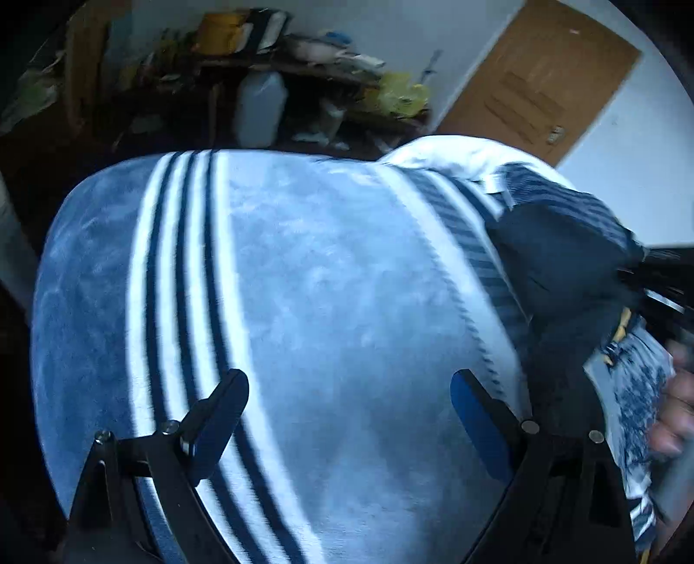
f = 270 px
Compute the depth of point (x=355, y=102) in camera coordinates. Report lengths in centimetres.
101.6 cm.
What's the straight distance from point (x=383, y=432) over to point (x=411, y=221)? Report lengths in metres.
0.262 m.
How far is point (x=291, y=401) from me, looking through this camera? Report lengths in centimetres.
16.0 cm.
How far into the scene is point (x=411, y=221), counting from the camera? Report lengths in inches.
13.2 in.
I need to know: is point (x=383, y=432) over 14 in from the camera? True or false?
False.
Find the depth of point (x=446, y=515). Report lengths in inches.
5.8 in.
